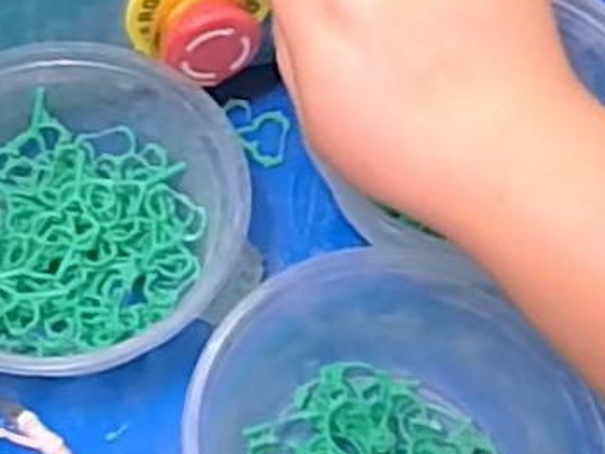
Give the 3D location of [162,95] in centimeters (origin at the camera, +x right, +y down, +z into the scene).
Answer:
(-5.4, -5.1, 39.9)

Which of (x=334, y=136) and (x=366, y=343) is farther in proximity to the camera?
(x=366, y=343)

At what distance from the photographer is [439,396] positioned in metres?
0.39

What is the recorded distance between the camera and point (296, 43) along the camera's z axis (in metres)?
0.31

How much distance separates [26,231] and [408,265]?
145 mm

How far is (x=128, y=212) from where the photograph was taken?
15.67 inches

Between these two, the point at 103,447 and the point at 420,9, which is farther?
the point at 103,447

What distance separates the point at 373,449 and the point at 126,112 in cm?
16.3

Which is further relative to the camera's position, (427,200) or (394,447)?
(394,447)

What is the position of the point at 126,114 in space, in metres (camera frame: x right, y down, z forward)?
(-0.071, -0.045, 0.411)

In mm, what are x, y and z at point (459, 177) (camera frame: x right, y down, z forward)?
(42, -13, 292)

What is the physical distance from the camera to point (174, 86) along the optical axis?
0.39 m

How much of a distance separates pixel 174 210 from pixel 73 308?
0.06 meters

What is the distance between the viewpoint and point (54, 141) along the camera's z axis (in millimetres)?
409

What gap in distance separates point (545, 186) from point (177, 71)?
164 millimetres

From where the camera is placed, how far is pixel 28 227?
39.2 cm

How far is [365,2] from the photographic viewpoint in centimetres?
29.7

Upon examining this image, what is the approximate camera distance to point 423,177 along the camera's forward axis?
0.970ft

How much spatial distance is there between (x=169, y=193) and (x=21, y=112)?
0.07 meters

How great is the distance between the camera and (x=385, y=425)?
14.60 inches

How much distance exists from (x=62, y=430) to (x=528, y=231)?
7.36 inches
